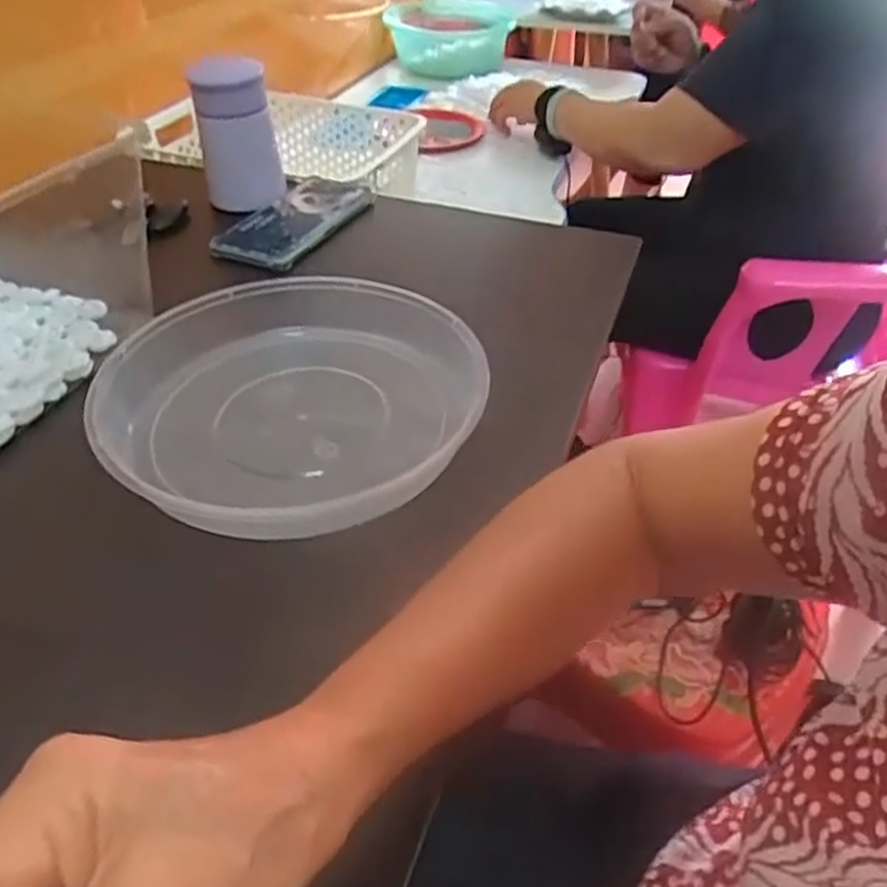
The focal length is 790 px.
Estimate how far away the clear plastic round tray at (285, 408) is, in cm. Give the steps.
Edge pixels: (83, 408), (485, 408)
Real span across the view ≈ 25.2 cm
Span in pixels = 485 − 83 = 402 px
Depth = focal length × real span / span in pixels = 790 × 25.2 / 402 = 49.5 cm
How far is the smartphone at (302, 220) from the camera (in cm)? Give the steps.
Edge pixels: (236, 263), (360, 184)
Real span across the view ≈ 13.4 cm
Span in pixels = √((360 − 236)² + (263 − 184)²) = 147 px
Depth = focal length × real span / span in pixels = 790 × 13.4 / 147 = 72.0 cm
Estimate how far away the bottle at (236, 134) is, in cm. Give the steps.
Edge pixels: (223, 55), (251, 212)
Real span across the view ≈ 14.6 cm
Span in pixels = √((251 − 223)² + (212 − 55)²) = 159 px
Depth = focal length × real span / span in pixels = 790 × 14.6 / 159 = 72.5 cm
